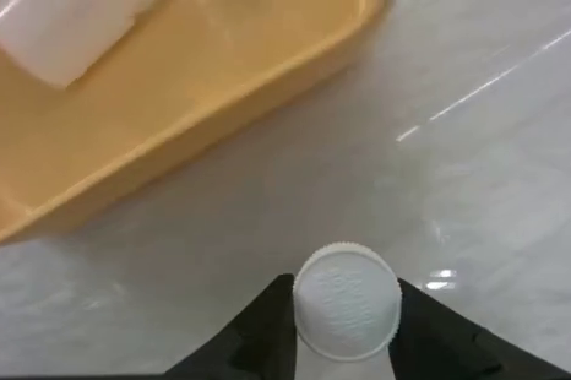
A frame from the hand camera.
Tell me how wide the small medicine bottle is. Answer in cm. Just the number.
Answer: 2.4
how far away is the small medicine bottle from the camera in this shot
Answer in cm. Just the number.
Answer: 9.0
